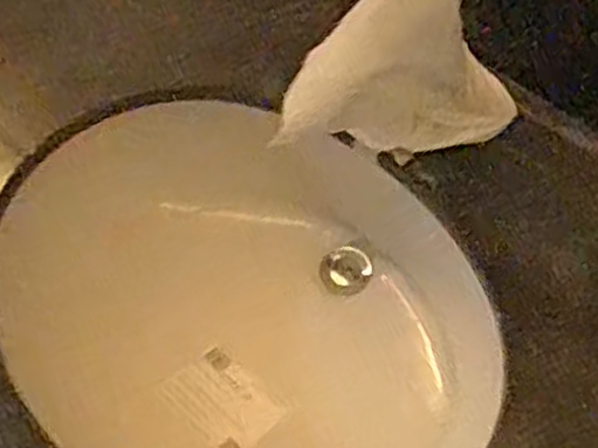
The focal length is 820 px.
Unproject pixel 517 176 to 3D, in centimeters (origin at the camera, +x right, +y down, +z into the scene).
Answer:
(17.3, -3.8, 63.6)

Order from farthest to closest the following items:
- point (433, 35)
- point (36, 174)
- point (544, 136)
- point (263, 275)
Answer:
point (263, 275), point (36, 174), point (544, 136), point (433, 35)

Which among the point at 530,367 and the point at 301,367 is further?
the point at 301,367

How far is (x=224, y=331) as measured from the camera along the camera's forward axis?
808 millimetres

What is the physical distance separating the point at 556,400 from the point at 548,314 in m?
0.065

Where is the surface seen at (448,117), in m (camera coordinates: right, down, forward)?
(0.124, -0.088, 0.672)

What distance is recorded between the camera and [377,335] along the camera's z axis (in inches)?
32.08

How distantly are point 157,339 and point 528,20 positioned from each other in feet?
1.455

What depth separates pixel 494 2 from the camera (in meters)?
0.624

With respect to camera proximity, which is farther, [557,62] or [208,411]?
[208,411]

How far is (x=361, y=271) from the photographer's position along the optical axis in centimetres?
84.2

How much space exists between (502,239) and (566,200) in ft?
0.192

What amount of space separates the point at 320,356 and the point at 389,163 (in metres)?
0.227

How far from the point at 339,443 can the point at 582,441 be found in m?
0.254

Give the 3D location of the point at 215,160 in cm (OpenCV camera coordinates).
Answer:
(-8.0, -6.2, 81.9)

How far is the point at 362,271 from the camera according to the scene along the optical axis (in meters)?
0.838

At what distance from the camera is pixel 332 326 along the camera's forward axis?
2.695 feet

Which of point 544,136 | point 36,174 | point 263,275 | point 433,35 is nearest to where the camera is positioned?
point 433,35

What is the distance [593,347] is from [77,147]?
478mm

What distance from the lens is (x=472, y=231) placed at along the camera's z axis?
648mm

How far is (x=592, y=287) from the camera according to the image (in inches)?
23.23

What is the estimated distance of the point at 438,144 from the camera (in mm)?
687

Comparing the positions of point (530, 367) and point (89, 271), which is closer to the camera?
point (530, 367)
